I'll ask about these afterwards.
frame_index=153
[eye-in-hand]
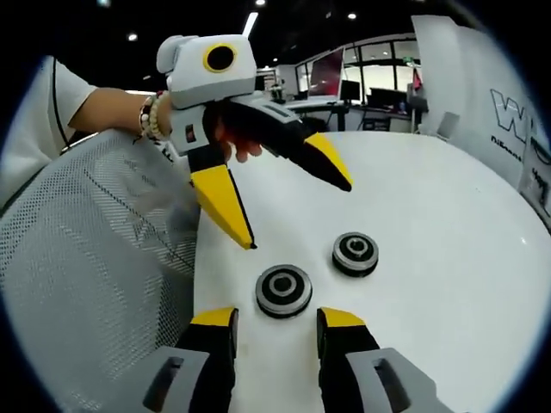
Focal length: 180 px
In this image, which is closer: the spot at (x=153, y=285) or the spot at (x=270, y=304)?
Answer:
the spot at (x=270, y=304)
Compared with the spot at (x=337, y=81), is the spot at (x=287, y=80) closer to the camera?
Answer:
no
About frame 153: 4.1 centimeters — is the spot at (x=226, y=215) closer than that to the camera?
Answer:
no
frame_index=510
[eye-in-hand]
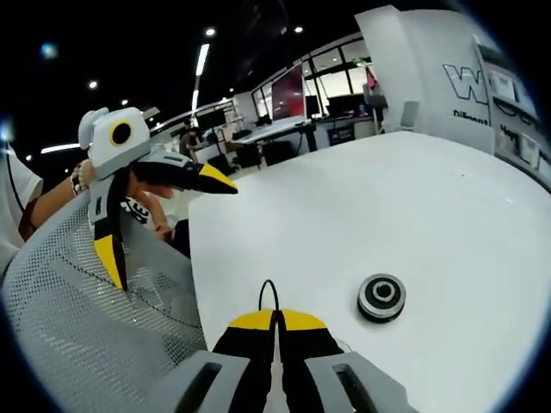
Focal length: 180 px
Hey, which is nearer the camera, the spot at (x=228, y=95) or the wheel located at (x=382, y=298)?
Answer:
the wheel located at (x=382, y=298)
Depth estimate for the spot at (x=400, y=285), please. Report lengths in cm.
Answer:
~12.0 centimeters
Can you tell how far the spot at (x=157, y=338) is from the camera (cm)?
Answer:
~12.0 centimeters
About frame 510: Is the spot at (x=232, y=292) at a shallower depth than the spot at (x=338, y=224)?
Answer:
yes
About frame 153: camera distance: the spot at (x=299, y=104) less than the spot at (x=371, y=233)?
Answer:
no
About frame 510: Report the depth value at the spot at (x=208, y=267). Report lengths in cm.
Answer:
~22.6 centimeters
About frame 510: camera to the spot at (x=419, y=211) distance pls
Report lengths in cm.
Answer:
~21.5 centimeters
